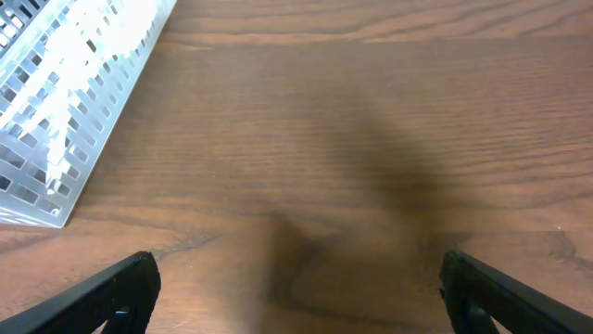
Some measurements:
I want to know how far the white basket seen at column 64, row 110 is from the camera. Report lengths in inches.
About 7.7 inches from the camera.

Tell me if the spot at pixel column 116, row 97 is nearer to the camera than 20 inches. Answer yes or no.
yes

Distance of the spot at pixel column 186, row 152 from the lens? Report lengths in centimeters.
Depth: 22.7 centimeters.

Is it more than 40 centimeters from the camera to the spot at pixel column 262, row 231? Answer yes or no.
no

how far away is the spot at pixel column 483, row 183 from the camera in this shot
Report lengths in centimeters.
Approximately 20.0 centimeters.

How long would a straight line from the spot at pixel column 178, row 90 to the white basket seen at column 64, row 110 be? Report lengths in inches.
Roughly 3.5 inches in a straight line.

